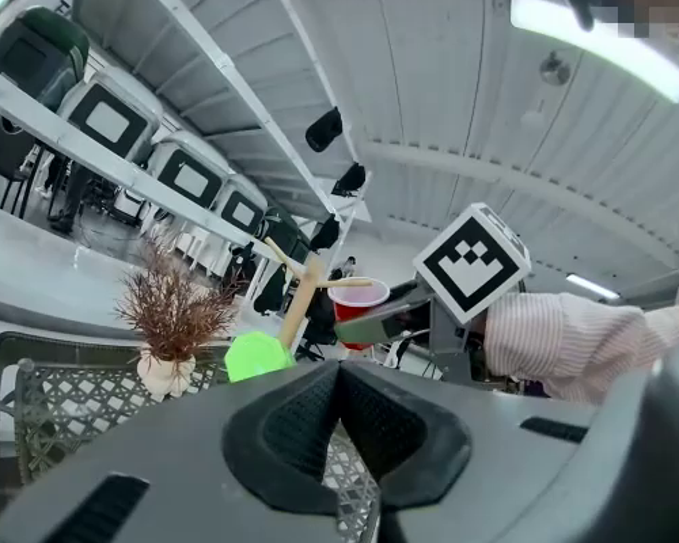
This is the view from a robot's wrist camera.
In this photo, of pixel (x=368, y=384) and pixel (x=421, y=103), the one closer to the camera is pixel (x=368, y=384).
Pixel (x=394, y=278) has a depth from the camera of 453 centimetres.
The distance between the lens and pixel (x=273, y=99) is 96 centimetres.
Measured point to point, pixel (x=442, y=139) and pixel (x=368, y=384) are 255 centimetres apart.
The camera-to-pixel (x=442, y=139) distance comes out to 185 centimetres.
